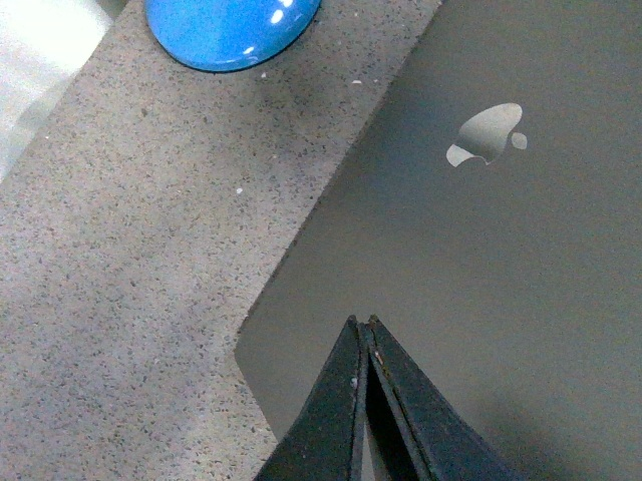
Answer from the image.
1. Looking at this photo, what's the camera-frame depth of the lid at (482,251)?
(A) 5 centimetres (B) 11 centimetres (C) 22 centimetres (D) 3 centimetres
(C)
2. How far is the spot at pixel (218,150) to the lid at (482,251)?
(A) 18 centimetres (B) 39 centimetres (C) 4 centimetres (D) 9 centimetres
(A)
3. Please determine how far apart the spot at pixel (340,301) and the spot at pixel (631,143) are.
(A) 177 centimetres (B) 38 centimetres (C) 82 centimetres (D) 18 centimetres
(D)
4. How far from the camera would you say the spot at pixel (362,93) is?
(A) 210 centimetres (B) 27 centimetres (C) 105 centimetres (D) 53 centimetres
(B)
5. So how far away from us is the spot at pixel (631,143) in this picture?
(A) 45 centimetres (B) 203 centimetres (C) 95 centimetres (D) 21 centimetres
(D)
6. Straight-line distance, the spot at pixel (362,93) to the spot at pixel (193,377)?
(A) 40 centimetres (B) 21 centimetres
(B)
